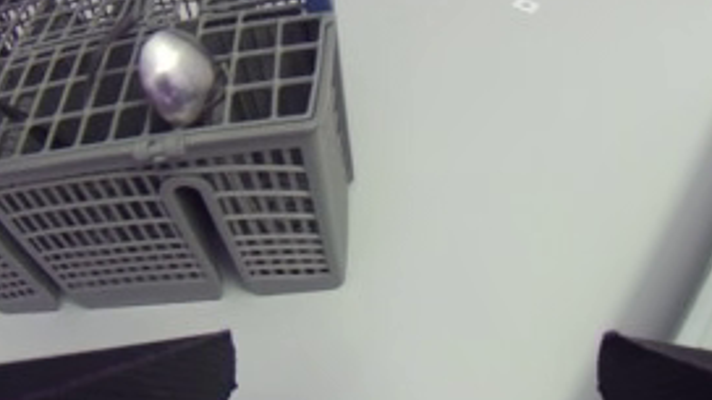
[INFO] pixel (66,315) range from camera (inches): 11.8
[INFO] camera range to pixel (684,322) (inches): 8.5
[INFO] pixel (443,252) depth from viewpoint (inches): 11.9
